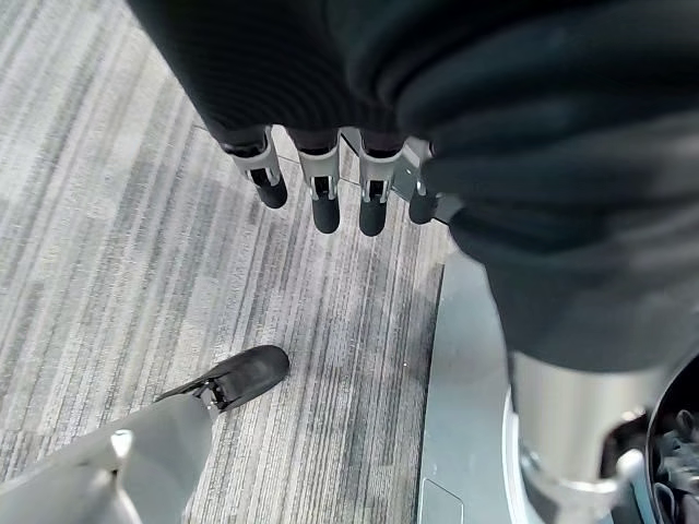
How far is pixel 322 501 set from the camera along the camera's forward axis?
495 mm

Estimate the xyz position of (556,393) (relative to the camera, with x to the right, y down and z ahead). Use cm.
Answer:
(4.4, 2.5, 7.7)

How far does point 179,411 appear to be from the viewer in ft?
0.88

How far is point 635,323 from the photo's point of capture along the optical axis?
0.209 feet

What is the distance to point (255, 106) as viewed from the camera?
7.5cm

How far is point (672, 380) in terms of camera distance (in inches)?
11.93

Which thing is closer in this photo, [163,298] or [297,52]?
[297,52]

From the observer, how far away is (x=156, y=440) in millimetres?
207

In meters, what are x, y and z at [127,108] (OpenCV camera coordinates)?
(-0.328, -0.247, 0.484)

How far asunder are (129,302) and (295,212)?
263mm

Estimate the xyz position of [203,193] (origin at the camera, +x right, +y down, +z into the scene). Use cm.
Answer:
(-22.6, -13.0, 50.2)

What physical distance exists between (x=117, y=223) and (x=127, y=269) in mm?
64

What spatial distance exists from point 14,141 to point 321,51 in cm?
58.5

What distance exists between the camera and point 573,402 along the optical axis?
0.08 metres

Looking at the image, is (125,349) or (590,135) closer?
(590,135)

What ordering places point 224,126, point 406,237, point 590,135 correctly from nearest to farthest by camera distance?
point 590,135
point 224,126
point 406,237

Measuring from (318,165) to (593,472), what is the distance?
13.3 centimetres

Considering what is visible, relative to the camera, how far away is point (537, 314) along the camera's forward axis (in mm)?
70

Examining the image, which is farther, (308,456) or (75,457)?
(308,456)

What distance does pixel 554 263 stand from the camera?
6.1 cm

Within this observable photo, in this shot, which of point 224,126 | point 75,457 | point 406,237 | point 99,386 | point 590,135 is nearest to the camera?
point 590,135

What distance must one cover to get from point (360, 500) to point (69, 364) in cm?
43.3

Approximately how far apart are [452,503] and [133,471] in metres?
0.41
